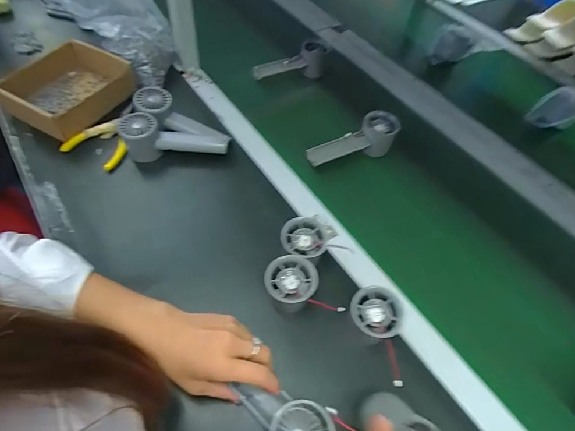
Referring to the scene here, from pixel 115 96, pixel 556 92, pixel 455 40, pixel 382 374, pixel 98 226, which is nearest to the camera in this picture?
pixel 382 374

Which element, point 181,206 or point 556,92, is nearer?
point 181,206

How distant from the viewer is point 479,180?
582 millimetres

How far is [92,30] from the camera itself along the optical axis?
0.584 metres

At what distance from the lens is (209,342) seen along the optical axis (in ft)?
1.033

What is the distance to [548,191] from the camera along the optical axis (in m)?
0.592

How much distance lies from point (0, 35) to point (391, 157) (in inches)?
29.59

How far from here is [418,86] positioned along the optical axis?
2.473 feet

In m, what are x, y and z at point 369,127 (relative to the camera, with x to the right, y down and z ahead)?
(0.137, -0.146, 0.564)

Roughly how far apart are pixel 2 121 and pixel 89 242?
245 millimetres

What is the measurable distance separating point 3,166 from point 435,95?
3.053 feet

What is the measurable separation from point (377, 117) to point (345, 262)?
28.1cm

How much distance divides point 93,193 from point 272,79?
0.380m

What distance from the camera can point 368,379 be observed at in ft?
1.300

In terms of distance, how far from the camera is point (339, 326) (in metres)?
0.412

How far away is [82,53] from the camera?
0.576 meters

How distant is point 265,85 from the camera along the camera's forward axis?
0.651 meters

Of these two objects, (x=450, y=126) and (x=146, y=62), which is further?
(x=450, y=126)

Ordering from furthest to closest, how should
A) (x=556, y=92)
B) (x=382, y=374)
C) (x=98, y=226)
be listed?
(x=556, y=92), (x=98, y=226), (x=382, y=374)

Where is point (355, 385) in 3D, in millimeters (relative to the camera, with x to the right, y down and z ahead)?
(79, 199, 398)

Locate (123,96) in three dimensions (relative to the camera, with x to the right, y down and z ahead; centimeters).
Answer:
(-26.8, -19.3, 55.4)

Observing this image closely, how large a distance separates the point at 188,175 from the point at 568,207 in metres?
0.632

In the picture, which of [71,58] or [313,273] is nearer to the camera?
[313,273]
